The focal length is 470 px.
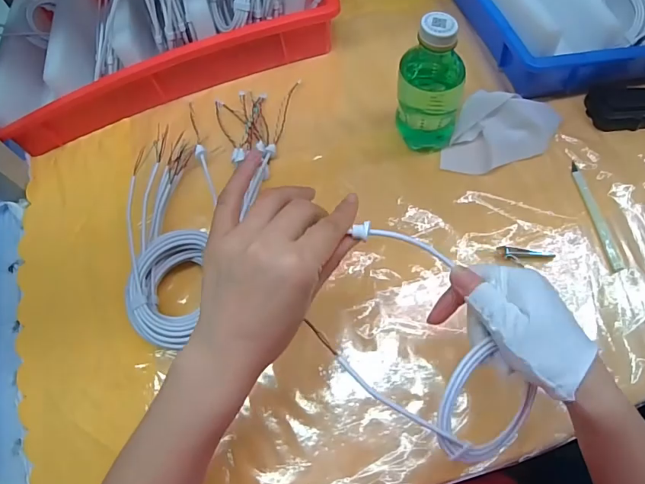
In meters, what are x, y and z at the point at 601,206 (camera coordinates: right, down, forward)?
(0.283, -0.039, 0.416)

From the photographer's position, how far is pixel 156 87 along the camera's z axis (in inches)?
19.15

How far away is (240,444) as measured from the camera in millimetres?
375

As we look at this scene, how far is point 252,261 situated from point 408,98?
0.24 meters

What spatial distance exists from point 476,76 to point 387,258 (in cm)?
25.0

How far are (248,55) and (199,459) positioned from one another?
0.41 m

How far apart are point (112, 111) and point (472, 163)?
1.317ft

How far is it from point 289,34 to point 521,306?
373 mm

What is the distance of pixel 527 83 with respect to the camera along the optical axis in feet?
1.49

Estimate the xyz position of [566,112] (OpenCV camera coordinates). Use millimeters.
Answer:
(272, -148, 462)

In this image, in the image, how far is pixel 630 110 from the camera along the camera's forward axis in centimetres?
44.5

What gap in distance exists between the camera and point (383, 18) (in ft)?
1.77

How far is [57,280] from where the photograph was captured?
1.457ft

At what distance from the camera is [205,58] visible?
47.8cm

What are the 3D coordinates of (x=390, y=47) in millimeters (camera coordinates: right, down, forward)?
(80, -229, 518)

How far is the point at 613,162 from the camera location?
43.3 centimetres

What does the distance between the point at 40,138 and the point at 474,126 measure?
1.641 feet

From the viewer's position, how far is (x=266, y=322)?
25.4 centimetres
